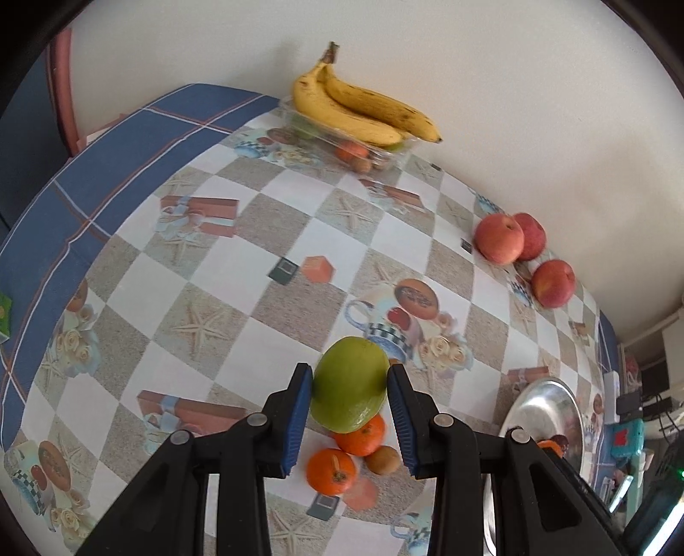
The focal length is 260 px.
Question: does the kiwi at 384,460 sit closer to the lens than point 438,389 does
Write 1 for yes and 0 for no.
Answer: 1

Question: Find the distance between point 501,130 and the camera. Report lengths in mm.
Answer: 302 millimetres or so.

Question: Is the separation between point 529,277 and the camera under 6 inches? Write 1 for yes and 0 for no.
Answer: 0

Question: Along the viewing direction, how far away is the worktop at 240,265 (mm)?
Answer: Depth: 221 millimetres.

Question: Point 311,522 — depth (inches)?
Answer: Roughly 5.9 inches from the viewpoint.

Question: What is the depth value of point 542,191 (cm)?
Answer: Roughly 34.5 centimetres.

